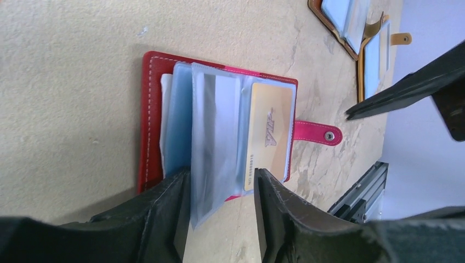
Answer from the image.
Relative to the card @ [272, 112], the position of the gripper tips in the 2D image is lower.
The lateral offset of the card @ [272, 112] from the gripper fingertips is 0.038 meters to the right.
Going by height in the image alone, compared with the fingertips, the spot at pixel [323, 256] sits lower.
